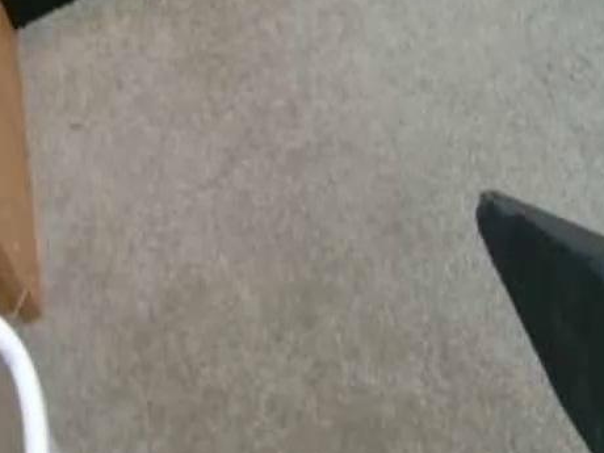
Operator: What's the range from the camera to the spot at pixel (x=91, y=237)?
[A] 54 cm
[B] 205 cm
[C] 28 cm
[D] 105 cm
Robot: [A]
Operator: Of the spot at pixel (x=71, y=116) and the spot at pixel (x=9, y=301), which has the smaller depth?
[A] the spot at pixel (x=9, y=301)
[B] the spot at pixel (x=71, y=116)
Robot: [A]
Operator: what depth is the spot at pixel (x=374, y=57) at
[A] 61 cm
[B] 41 cm
[C] 90 cm
Robot: [A]
Operator: Given 90 cm, is the spot at pixel (x=507, y=403) nearer the camera than that?
[A] No
[B] Yes
Robot: [B]
Operator: Give an estimate of the distance between the spot at pixel (x=9, y=301) and the spot at pixel (x=71, y=116).
[A] 10 cm
[B] 18 cm
Robot: [B]
Operator: How far does the spot at pixel (x=454, y=57) lie from the point of view of this shot?
[A] 60 cm
[B] 97 cm
Robot: [A]
